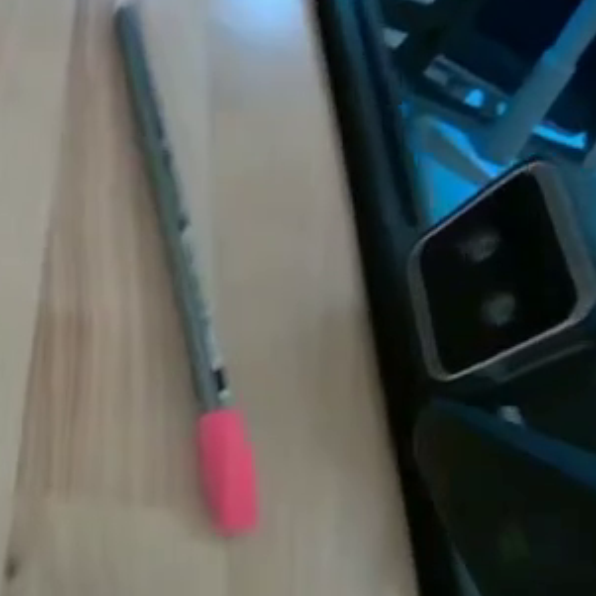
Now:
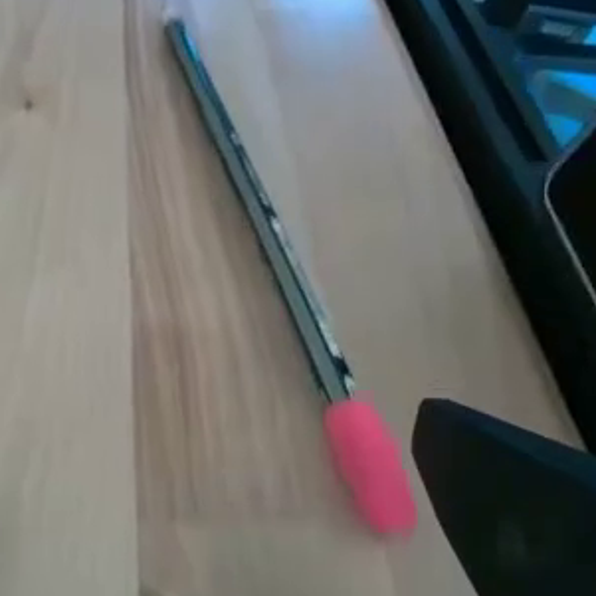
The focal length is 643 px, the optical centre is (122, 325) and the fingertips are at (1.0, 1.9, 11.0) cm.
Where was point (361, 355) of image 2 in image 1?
[238, 372]
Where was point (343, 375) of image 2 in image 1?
[219, 387]
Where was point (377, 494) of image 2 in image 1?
[229, 497]
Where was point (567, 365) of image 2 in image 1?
[399, 407]
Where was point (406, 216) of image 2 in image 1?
[299, 250]
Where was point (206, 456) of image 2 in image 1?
[87, 441]
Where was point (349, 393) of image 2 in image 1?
[222, 404]
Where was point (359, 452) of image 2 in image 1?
[221, 458]
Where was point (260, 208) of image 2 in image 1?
[175, 217]
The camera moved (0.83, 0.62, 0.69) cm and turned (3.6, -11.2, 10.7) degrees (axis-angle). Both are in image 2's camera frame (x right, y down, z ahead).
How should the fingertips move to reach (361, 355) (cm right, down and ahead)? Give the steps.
In image 1: (238, 372)
Lens distortion: small
With the camera's turn undone = (238, 372) rotated by (-3.6, 11.2, -10.7) degrees = (386, 381)
Parallax in y = 381 - 355 = 26 px
Pixels from centre = 381 - 325 = 56 px
Depth = (focal length * move down - pixels from centre * move ahead) / parallax = (643 * 0.62 - 56 * 0.69) / 26 = (398.66 - 38.64) / 26 = 360.02 / 26 = 13.8 cm
Right of the camera = (x - centre x) * depth / focal length = (361 - 122) * 13.8 / 643 = 5.1 cm
Down from the camera = (y - centre y) * depth / focal length = (355 - 325) * 13.8 / 643 = 0.6 cm
Offset = (right, down, depth) - fingertips = (5.1, 0.6, 13.8) - (1.0, 1.9, 11.0) = (4.1, -1.3, 2.8) cm
Would closing now pinch that exact spot? no
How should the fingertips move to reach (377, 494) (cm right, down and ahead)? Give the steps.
In image 1: (229, 497)
Lens distortion: small
With the camera's turn undone = (229, 497) rotated by (-3.6, 11.2, -10.7) degrees = (404, 516)
Parallax in x = 404 - 377 = 27 px
Pixels from centre = 404 - 122 = 282 px
Depth = (focal length * move right - pixels from centre * move ahead) / parallax = (643 * 0.83 - 282 * 0.69) / 27 = (533.69 - 194.58) / 27 = 339.11 / 27 = 12.6 cm
Right of the camera = (x - centre x) * depth / focal length = (377 - 122) * 12.6 / 643 = 5.0 cm
Down from the camera = (y - centre y) * depth / focal length = (494 - 325) * 12.6 / 643 = 3.3 cm
Offset = (right, down, depth) - fingertips = (5.0, 3.3, 12.6) - (1.0, 1.9, 11.0) = (4.0, 1.4, 1.6) cm
Would closing now pinch that exact spot? no
